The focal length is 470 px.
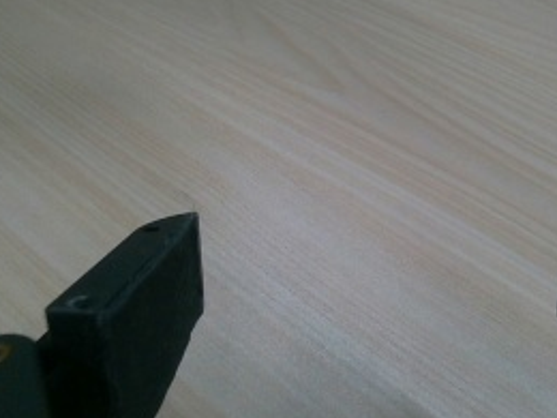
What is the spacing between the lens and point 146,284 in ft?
0.244

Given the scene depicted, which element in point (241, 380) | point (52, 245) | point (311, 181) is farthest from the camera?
point (311, 181)

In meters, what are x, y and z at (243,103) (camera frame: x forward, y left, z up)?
(0.195, 0.014, 0.043)

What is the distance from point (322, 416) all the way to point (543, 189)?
12.8cm

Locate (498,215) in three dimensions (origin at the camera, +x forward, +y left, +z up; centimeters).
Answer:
(16.9, -8.4, -0.3)

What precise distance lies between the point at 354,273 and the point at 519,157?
9.8 centimetres

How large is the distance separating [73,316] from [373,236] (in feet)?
0.366

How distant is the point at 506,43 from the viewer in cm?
24.4

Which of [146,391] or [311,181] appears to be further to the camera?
[311,181]

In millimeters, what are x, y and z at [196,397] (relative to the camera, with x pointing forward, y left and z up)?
(125, 21, -49)

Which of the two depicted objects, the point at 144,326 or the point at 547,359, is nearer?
the point at 144,326

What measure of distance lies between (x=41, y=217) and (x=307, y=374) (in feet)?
0.315

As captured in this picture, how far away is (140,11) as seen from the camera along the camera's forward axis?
230 mm

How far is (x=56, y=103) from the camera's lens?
0.187m

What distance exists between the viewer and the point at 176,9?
0.234m

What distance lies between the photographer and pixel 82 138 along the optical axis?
0.582 feet

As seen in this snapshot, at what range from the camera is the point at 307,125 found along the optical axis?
0.190 meters

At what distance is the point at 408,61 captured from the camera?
0.226 meters

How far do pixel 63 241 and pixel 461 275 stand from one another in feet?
0.418

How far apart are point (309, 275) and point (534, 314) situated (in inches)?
2.95

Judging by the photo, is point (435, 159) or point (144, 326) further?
point (435, 159)

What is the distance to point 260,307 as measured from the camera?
0.461 feet

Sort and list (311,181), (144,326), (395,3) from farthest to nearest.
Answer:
(395,3)
(311,181)
(144,326)
